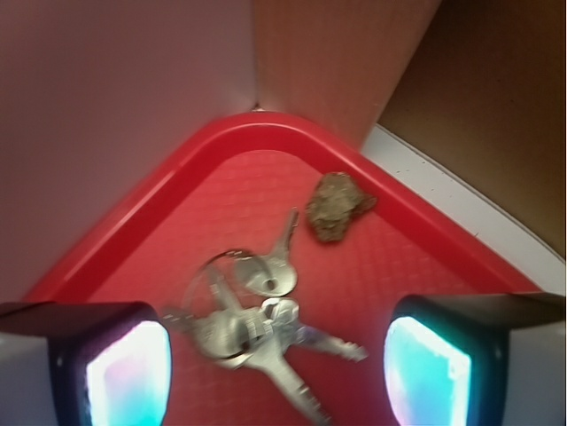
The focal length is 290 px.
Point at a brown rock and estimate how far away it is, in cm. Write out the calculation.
Position in the image: (337, 200)
Opposite edges: (313, 227), (355, 184)
Apparent size = sqrt((355 - 313)^2 + (227 - 184)^2) = 60 px
Physical size: about 3.0 cm
Depth = focal length * physical size / apparent size = 290 * 3.0 / 60 = 14.5 cm
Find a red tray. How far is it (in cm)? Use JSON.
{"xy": [223, 194], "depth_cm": 17.9}
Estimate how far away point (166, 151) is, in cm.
16.7
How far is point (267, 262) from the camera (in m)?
0.161
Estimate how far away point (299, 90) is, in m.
0.162
